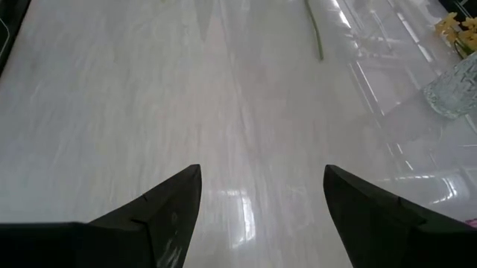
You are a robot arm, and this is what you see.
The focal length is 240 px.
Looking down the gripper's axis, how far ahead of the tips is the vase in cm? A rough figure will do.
Approx. 24 centimeters.
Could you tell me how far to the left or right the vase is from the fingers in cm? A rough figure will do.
Right 28 centimeters.
